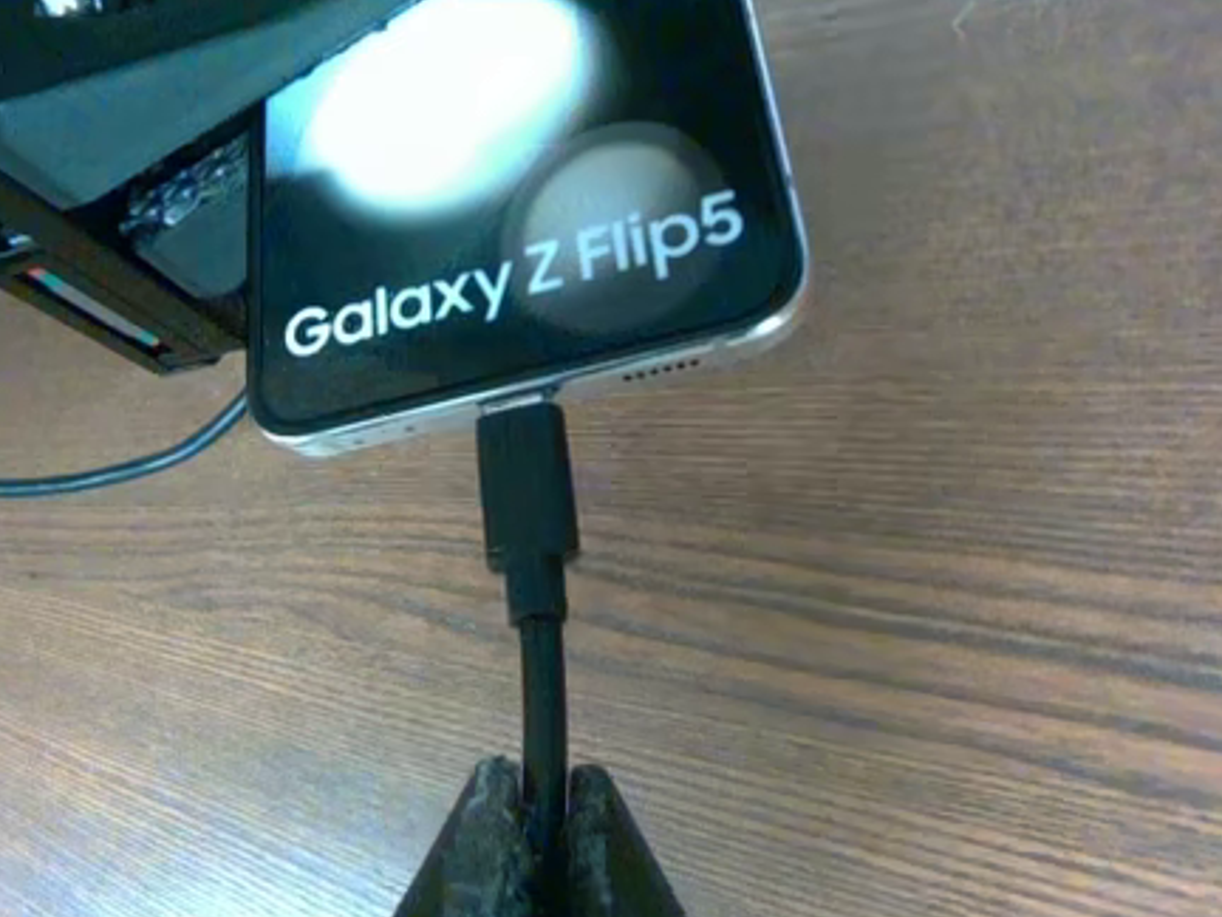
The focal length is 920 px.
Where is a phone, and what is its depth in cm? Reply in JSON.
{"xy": [530, 227], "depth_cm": 11.3}
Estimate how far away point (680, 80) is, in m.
0.112
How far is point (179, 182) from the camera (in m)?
0.145
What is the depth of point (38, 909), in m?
0.318
